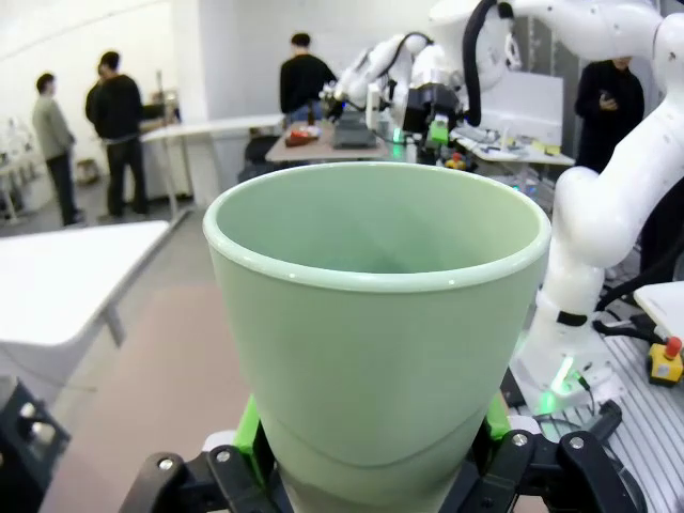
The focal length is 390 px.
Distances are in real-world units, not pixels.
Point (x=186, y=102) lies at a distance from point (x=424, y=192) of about 3.66 m.
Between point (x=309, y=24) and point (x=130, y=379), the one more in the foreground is point (x=130, y=379).
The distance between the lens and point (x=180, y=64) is 2.99 m.
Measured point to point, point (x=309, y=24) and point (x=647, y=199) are 4.60 m apart.
